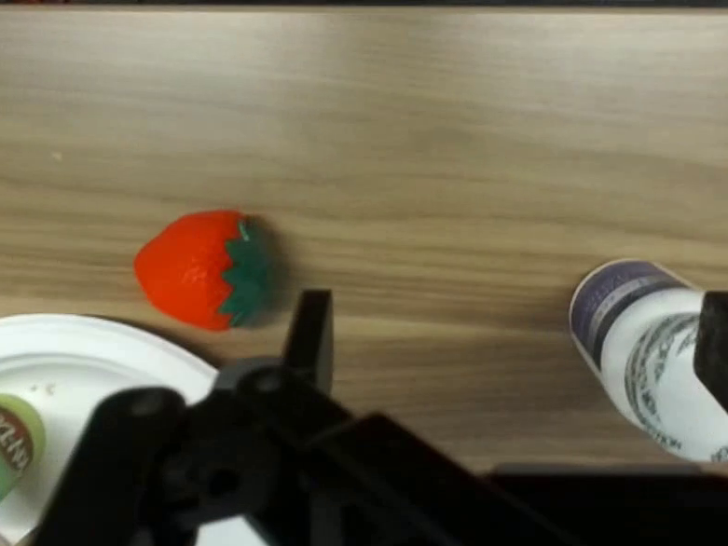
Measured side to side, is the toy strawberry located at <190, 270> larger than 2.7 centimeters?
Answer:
yes
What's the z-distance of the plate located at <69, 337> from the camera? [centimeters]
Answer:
27.0 centimeters
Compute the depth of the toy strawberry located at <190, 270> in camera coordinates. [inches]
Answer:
9.4 inches
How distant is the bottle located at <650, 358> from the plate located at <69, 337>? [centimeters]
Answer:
21.4 centimeters
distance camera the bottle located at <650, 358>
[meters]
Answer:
0.191 meters
